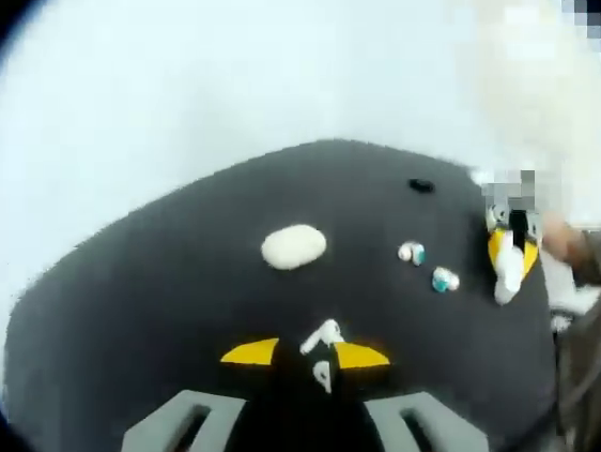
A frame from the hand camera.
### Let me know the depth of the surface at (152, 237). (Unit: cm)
Approx. 28.7 cm

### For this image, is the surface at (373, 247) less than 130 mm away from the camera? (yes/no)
No

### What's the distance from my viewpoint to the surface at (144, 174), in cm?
Approx. 40.0 cm

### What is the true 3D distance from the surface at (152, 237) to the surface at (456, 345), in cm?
Approx. 38.4 cm

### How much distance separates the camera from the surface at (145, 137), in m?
Approx. 0.373 m

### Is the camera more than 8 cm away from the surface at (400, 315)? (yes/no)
Yes

